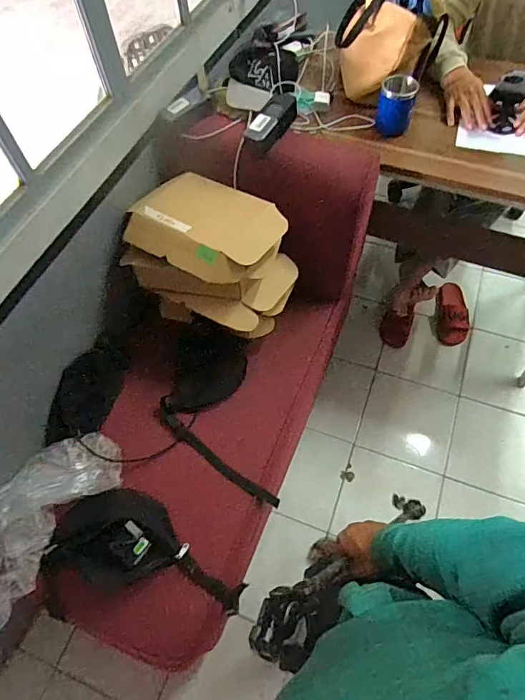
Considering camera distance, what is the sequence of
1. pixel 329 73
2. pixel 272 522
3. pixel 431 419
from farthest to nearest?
pixel 431 419 → pixel 272 522 → pixel 329 73

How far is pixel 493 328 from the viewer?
1.616 meters

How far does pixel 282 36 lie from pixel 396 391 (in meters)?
1.172

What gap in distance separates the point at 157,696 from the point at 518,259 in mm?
1662

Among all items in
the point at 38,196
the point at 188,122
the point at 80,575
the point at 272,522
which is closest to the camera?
the point at 38,196

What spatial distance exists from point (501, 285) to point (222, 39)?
120.7cm

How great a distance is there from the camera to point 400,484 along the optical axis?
4.836 feet

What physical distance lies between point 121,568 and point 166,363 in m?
0.466

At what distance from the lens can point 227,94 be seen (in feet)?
3.632

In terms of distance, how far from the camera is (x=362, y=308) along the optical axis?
1663 millimetres

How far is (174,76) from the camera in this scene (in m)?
1.078

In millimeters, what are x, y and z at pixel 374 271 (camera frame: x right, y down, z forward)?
(432, -302, 1696)

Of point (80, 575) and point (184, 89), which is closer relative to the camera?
point (80, 575)

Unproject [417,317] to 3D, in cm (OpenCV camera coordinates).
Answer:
(57.3, -12.0, 162.7)

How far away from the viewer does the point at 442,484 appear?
55.17 inches

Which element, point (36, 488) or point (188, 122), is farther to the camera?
point (188, 122)

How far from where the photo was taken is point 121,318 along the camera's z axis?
108.5 centimetres

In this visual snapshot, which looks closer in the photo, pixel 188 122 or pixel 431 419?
pixel 188 122

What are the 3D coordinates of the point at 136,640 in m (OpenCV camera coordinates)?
(-0.257, 0.593, 0.899)

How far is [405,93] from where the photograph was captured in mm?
1004

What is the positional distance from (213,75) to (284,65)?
19.1 cm

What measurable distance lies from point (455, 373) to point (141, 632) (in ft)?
4.153

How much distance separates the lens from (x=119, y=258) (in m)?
1.055
